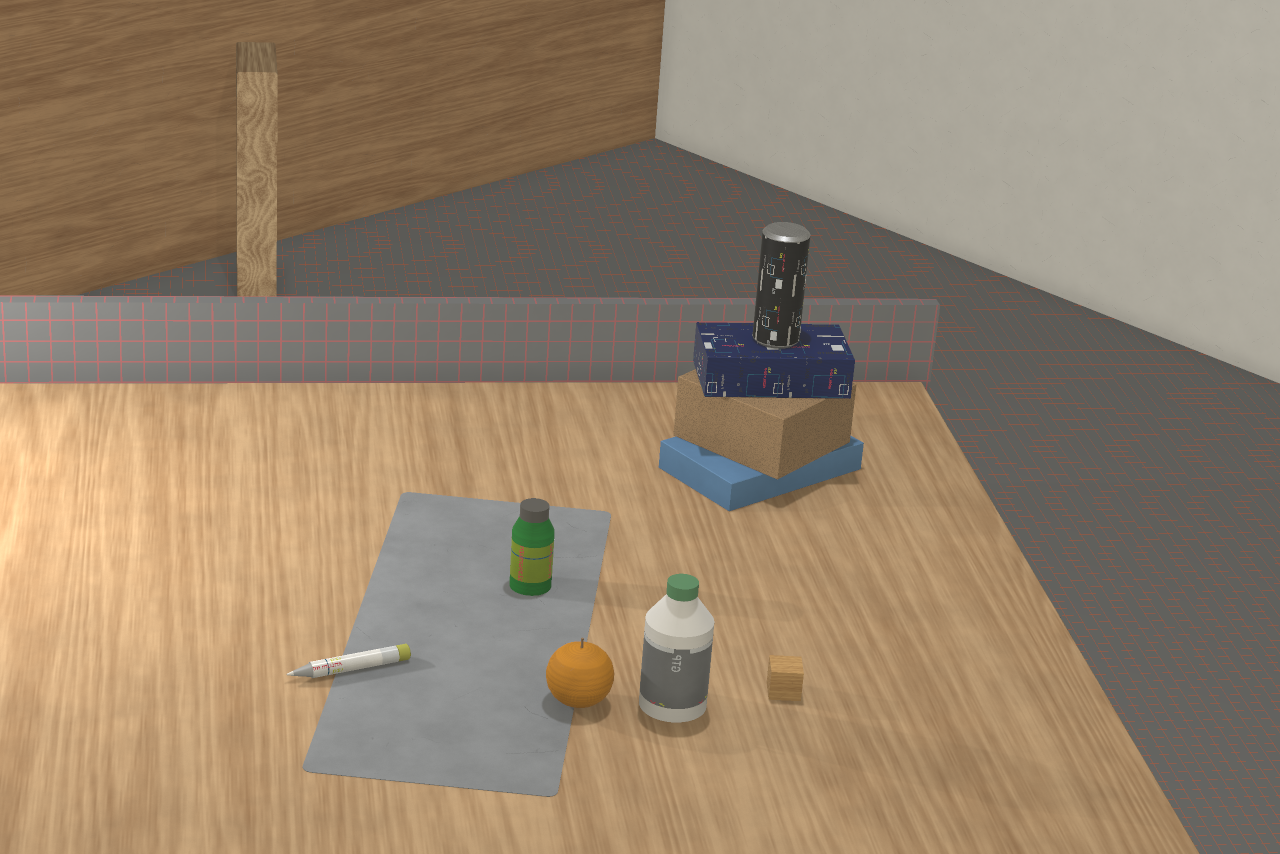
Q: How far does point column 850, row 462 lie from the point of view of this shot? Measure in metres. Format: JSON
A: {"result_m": 2.87}
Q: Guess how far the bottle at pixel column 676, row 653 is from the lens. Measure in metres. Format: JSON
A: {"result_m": 2.34}
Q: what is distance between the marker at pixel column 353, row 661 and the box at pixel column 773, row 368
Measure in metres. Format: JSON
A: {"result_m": 0.63}
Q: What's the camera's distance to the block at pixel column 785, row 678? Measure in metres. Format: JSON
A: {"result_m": 2.41}
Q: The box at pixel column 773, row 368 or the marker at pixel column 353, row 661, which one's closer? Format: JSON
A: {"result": "marker"}
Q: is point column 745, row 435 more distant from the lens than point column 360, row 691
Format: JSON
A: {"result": true}
